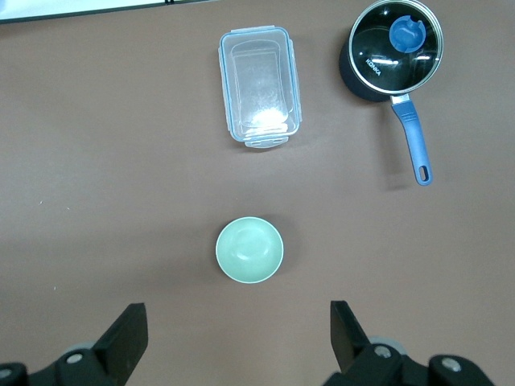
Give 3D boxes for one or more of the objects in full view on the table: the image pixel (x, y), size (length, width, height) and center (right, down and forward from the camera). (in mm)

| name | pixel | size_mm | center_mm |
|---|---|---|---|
| mint green bowl | [249, 250] | [136, 134, 19] | [-16, 120, 657] |

